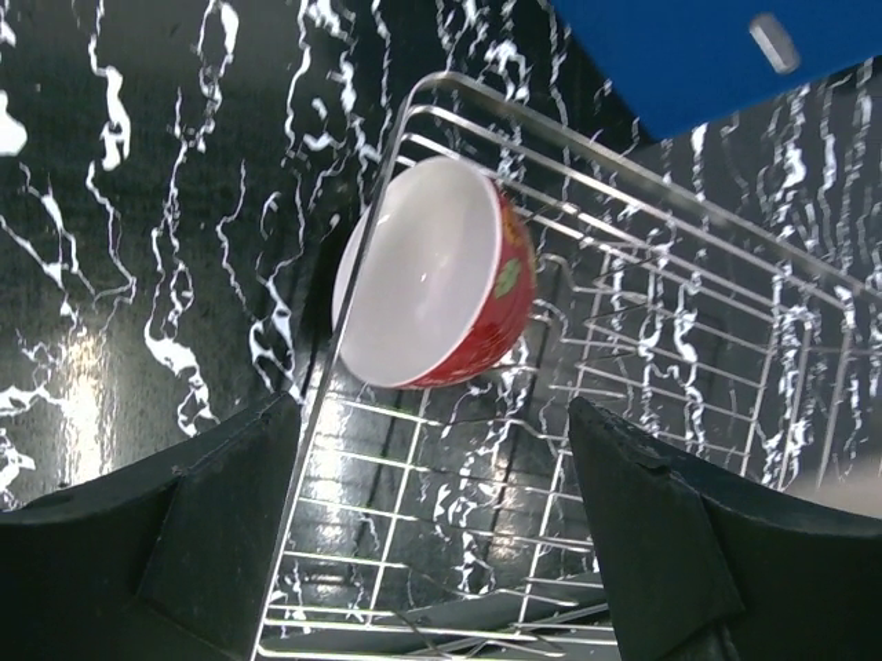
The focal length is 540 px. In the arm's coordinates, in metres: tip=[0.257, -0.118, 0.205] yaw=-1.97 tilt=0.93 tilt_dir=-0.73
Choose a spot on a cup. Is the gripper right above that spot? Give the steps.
Cup: pixel (445, 288)
Going straight down, the gripper lands at: (309, 363)
Error right in the image ≈ 0.042 m
Error up in the image ≈ 0.040 m
Image right, in the arm's axes = (cos(yaw), sin(yaw)) = (cos(-1.97), sin(-1.97)) = (-0.389, -0.921)
Image up, in the arm's axes = (-sin(yaw), cos(yaw)) = (0.921, -0.389)
Move = error right × image right + error up × image up = 0.042 × (-0.389, -0.921) + 0.040 × (0.921, -0.389) = (0.021, -0.054) m
Goal = tip + move = (0.257, -0.118) + (0.021, -0.054) = (0.278, -0.172) m
Distance to move = √(0.021² + (-0.054)²) = 0.058 m
Lined up (within 0.02 m)? 0.058 ≥ 0.02, so no
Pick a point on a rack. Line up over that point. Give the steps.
Rack: pixel (436, 537)
Going straight down, the gripper lands at: (309, 363)
Error right in the image ≈ 0.087 m
Error up in the image ≈ -0.119 m
Image right, in the arm's axes = (cos(yaw), sin(yaw)) = (cos(-1.97), sin(-1.97)) = (-0.389, -0.921)
Image up, in the arm's axes = (-sin(yaw), cos(yaw)) = (0.921, -0.389)
Move = error right × image right + error up × image up = 0.087 × (-0.389, -0.921) + (-0.119) × (0.921, -0.389) = (-0.143, -0.034) m
Goal = tip + move = (0.257, -0.118) + (-0.143, -0.034) = (0.114, -0.152) m
Distance to move = √((-0.143)² + (-0.034)²) = 0.147 m
Lined up before the move (within 0.02 m)? 0.147 ≥ 0.02, so no
